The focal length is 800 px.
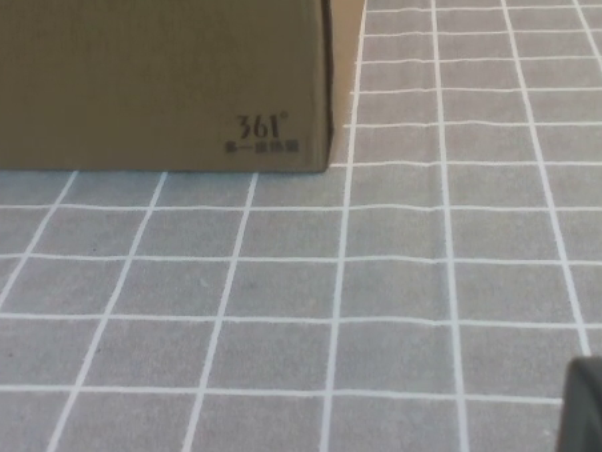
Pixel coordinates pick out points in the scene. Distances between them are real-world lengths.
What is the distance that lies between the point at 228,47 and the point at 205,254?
3.75 inches

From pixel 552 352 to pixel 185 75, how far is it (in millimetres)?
208

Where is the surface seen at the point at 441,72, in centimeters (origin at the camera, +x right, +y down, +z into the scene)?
(8.5, -9.3, 49.1)

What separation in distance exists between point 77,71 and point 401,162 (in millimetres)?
166

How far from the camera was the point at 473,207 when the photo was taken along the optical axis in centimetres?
38.1

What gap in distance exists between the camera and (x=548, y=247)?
0.354 m

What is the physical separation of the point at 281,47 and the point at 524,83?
173 millimetres

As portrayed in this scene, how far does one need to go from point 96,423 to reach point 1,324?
74 millimetres

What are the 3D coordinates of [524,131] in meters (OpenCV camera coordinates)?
(0.119, -0.051, 0.432)

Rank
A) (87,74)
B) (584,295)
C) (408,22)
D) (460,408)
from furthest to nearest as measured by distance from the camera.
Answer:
(408,22) > (87,74) > (584,295) > (460,408)

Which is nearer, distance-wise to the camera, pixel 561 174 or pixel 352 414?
pixel 352 414

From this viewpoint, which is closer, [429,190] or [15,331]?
[15,331]

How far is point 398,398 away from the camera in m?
0.290

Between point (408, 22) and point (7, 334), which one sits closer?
point (7, 334)

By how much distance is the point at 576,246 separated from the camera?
0.354m

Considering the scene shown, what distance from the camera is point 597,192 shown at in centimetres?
38.4

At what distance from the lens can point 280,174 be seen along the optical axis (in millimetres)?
414

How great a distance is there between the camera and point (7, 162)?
16.94 inches

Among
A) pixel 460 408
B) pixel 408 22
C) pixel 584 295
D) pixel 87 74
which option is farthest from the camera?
pixel 408 22

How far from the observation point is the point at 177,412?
292 millimetres

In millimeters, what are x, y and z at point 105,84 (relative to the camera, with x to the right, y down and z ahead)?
(-94, -68, 392)

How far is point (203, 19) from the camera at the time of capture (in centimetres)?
36.5

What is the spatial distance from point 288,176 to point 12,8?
149 millimetres
